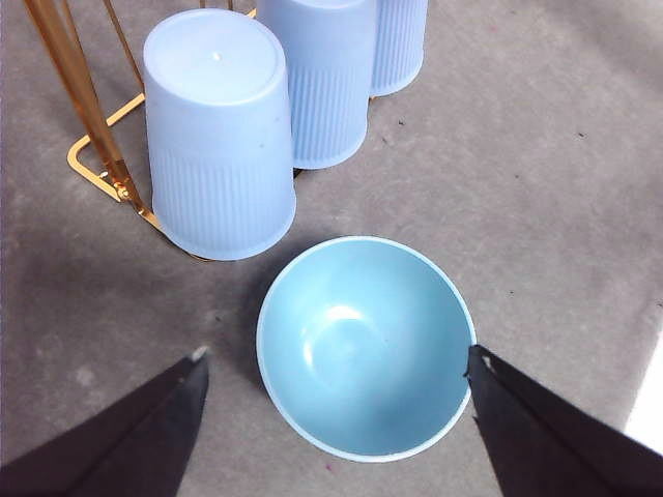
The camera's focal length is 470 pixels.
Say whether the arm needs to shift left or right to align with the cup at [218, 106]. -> left
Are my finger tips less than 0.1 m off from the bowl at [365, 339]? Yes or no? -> no
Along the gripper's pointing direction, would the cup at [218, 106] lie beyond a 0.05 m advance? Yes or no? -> yes
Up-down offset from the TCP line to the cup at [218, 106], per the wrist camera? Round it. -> 0.06 m up
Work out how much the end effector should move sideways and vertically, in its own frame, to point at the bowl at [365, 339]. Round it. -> 0.02 m right, 0.09 m down
